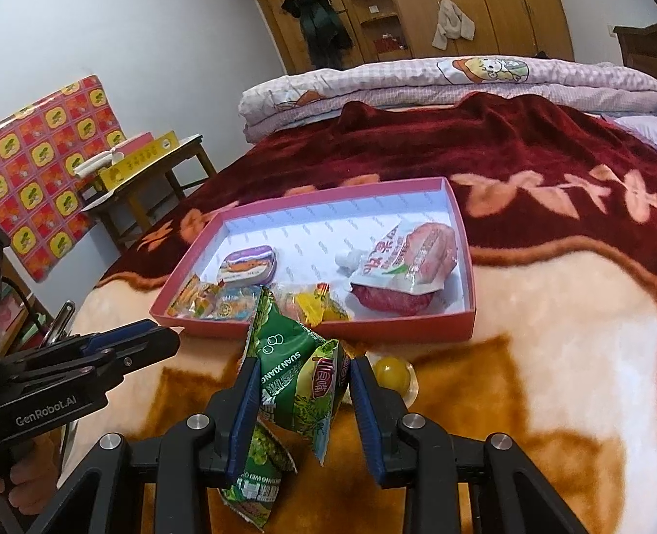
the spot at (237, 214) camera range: 37 cm
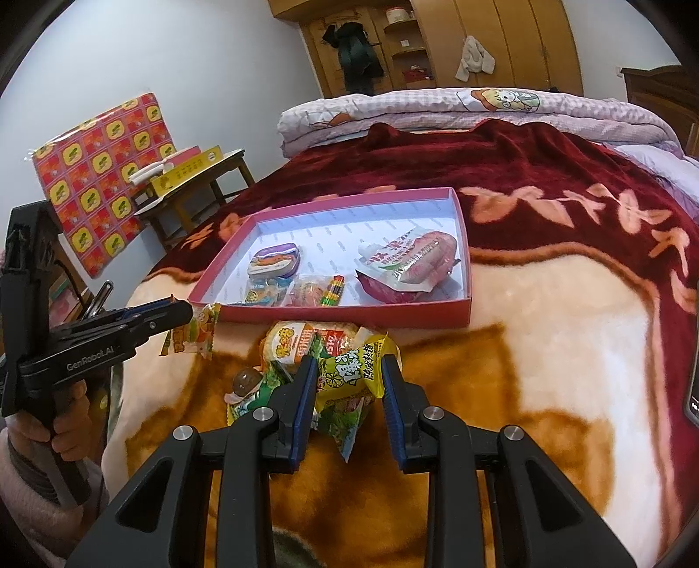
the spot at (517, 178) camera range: 35 cm
